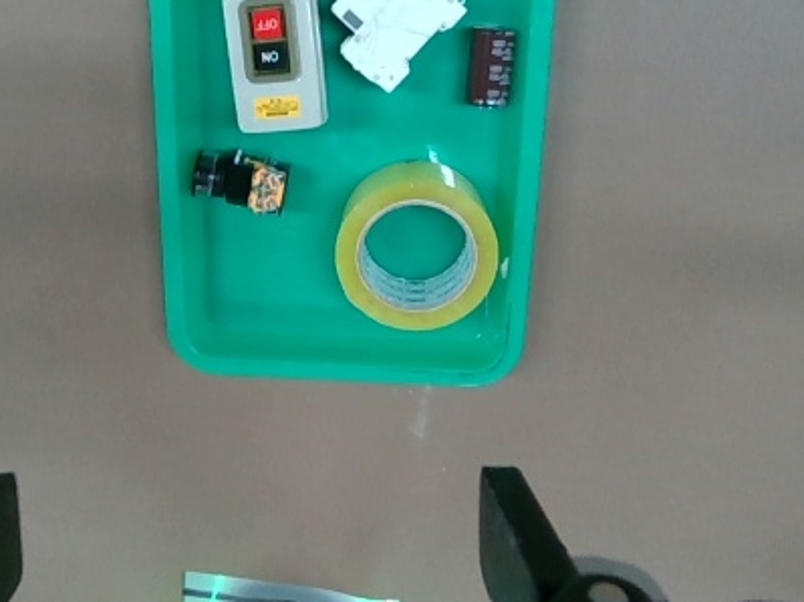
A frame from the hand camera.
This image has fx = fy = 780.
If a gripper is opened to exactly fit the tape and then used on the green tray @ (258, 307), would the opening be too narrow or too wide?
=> too narrow
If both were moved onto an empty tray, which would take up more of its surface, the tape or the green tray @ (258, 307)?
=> the green tray
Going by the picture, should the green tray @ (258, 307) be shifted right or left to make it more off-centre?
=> left
